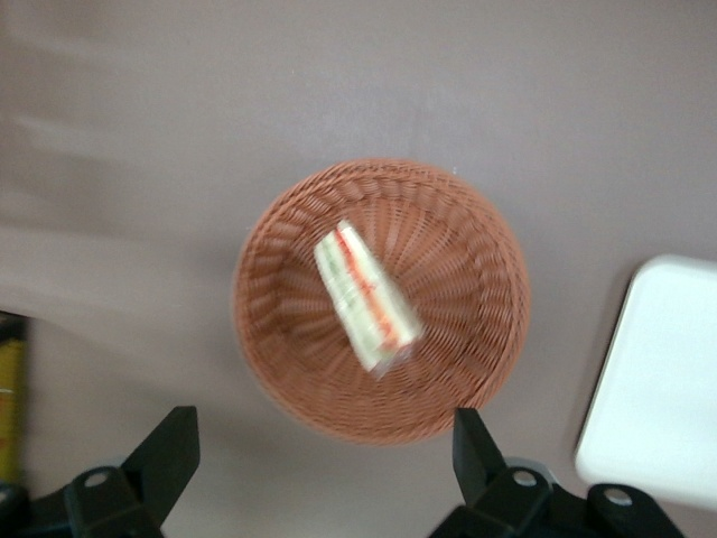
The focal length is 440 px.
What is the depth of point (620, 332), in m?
0.473
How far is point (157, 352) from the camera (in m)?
0.507
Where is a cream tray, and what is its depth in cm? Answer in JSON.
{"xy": [662, 380], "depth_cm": 48.2}
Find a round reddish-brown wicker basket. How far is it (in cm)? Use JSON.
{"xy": [493, 335], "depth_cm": 44.7}
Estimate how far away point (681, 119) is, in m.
0.435
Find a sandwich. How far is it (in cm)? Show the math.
Position in the image: (363, 297)
Opposite edges: (339, 314), (389, 279)
Size in the image = √((389 - 339)² + (314 - 279)²) = 61 px
Actual size ≈ 5.6 cm
Depth = focal length × actual size / size in the image = 440 × 5.6 / 61 = 40.4 cm
